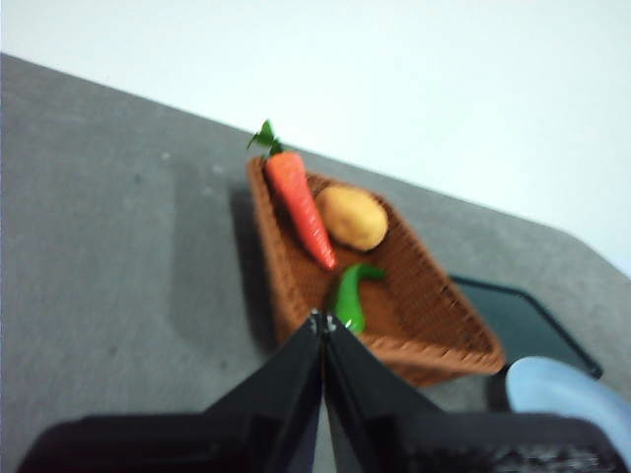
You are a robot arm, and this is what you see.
> If the camera were level and pointing due north, would the brown wicker basket at (x=426, y=330) be toward the east or west?
east
> If your eyes travel down the frame, which of the red-orange carrot or the slim glossy green pepper at (x=347, y=304) is the final one they meet?
the slim glossy green pepper
